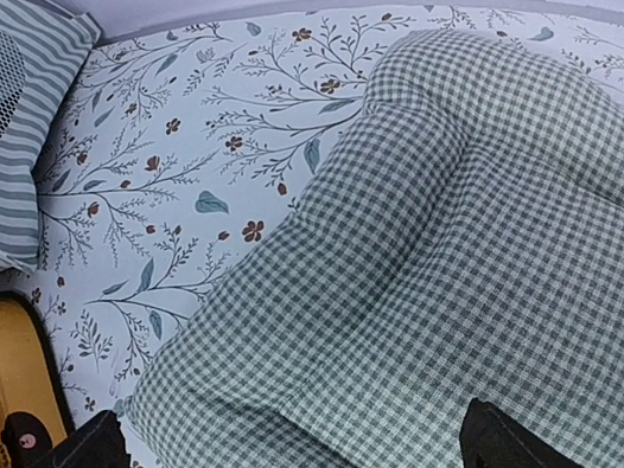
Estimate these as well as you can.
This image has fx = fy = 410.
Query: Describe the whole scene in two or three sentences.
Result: A green and white checked fabric item with a padded, raised rim lies on a pale sheet printed with leafy sprigs and small brown flowers. At the left are part of a striped fabric item with a dark mesh area and a yellow-orange object with a black edge. Dark gripper fingertips show at the bottom of the view.
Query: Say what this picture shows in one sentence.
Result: The picture shows a checked, padded fabric item resting on a floral-patterned sheet, with a striped fabric item and a yellow-orange object at the left and dark gripper tips at the bottom.
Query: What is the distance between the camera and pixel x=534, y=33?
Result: roughly 28.0 centimeters
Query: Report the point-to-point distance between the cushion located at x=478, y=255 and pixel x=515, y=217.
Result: roughly 3.0 centimeters
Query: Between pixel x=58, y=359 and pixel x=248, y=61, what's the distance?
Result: roughly 32.0 centimeters
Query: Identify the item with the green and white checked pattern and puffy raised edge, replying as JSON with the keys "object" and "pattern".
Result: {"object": "padded fabric item resembling a cushion or pet bed", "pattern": "green and white check"}
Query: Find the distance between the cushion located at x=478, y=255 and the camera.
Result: roughly 17.7 centimeters
